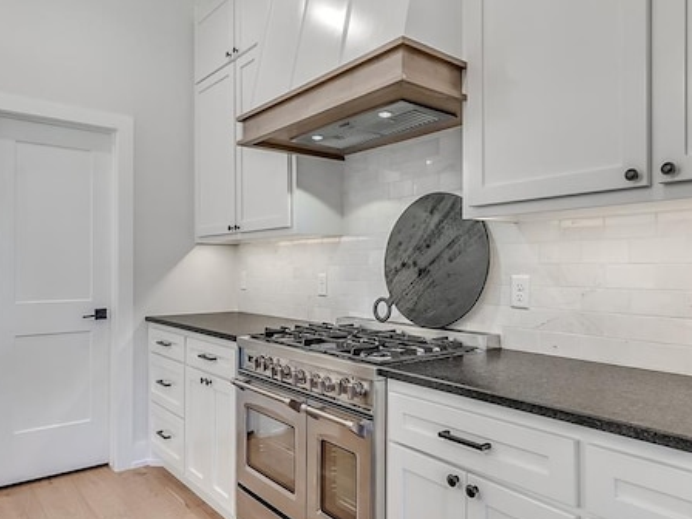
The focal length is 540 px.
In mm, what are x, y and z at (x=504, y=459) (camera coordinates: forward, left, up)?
(1405, -408, -512)

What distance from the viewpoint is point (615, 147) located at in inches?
56.6

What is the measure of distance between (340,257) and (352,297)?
0.77 ft

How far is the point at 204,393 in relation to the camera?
9.16 ft

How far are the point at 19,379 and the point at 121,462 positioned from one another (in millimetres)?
784

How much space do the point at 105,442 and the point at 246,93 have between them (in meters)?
2.33

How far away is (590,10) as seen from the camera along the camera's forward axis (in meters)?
1.47

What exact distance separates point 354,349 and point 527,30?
4.04 ft

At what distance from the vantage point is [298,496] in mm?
2091

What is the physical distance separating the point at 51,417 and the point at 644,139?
3390 mm

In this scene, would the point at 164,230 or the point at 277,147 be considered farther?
the point at 164,230

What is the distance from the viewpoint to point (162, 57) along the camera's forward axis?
355 cm

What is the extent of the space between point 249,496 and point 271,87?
71.8 inches

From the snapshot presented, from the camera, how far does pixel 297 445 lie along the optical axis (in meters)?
2.09

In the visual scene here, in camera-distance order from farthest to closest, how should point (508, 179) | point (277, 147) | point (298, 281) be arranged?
1. point (298, 281)
2. point (277, 147)
3. point (508, 179)

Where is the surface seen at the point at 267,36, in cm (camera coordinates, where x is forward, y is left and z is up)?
(249, 37, 106)

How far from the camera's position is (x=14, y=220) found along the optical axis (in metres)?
3.12

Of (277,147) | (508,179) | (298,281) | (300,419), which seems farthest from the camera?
(298,281)

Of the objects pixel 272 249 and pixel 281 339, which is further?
pixel 272 249

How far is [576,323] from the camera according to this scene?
1890 mm

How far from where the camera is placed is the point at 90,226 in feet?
11.1

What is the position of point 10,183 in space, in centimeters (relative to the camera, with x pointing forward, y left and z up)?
(310, 195, 45)

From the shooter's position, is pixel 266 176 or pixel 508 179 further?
pixel 266 176
